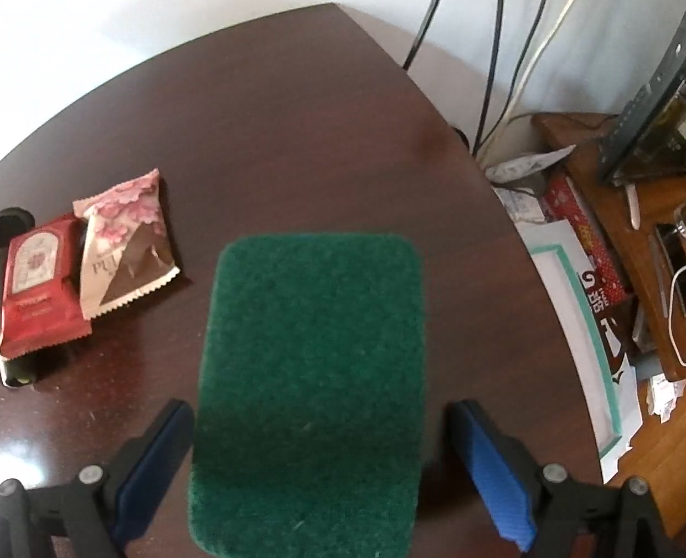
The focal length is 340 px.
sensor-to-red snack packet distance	119 millimeters
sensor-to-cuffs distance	not in the image
